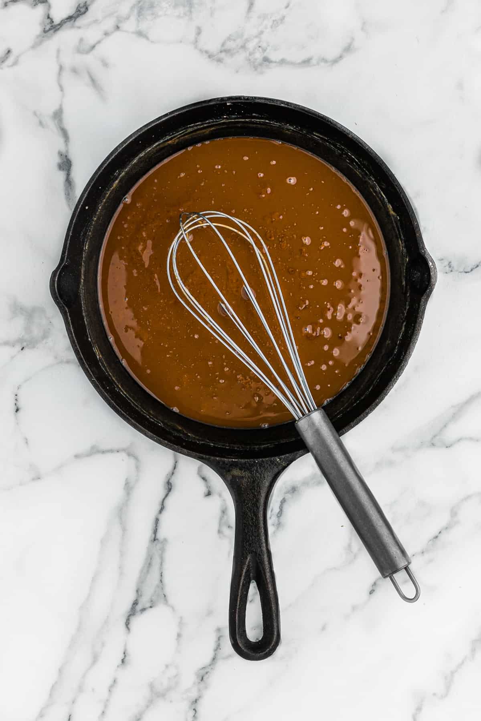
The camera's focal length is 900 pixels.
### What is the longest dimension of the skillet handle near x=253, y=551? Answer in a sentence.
Measured end to end, the skillet handle near x=253, y=551 is approximately 14.1 cm.

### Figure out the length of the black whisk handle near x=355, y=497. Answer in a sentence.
At its longest, the black whisk handle near x=355, y=497 measures roughly 14.0 cm.

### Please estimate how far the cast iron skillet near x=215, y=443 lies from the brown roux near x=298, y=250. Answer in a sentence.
The real-world distance between the cast iron skillet near x=215, y=443 and the brown roux near x=298, y=250 is approximately 15.7 cm.

